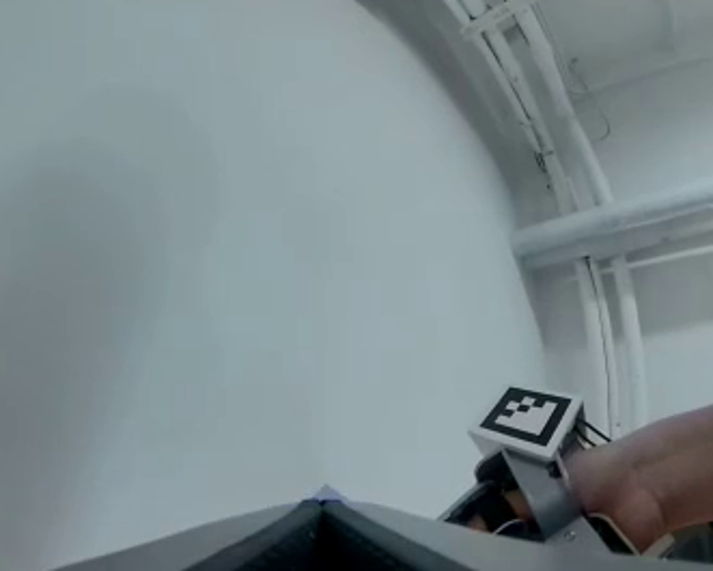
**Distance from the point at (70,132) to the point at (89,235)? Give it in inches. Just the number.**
5.1

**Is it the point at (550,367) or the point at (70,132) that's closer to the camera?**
point at (70,132)

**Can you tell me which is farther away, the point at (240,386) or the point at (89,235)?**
point at (240,386)

